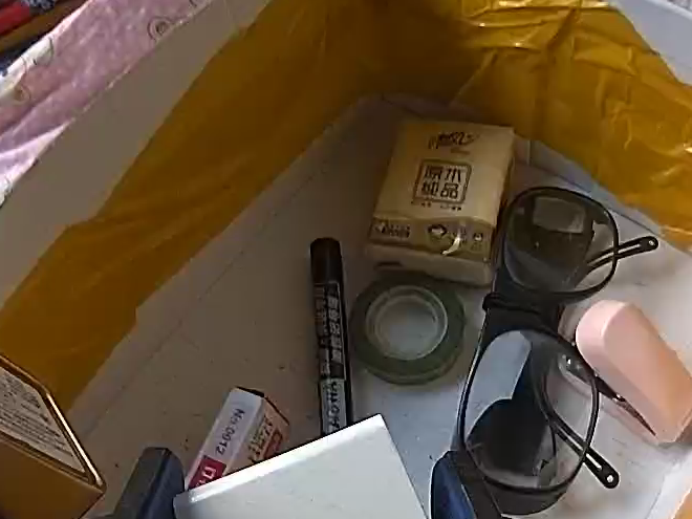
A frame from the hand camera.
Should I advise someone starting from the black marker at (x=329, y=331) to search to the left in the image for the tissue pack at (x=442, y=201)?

no

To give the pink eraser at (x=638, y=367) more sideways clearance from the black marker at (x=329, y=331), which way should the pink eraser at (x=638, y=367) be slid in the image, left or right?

right

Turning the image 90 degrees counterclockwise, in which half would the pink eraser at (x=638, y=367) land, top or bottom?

top

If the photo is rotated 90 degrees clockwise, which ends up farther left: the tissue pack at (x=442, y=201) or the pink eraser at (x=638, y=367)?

the pink eraser

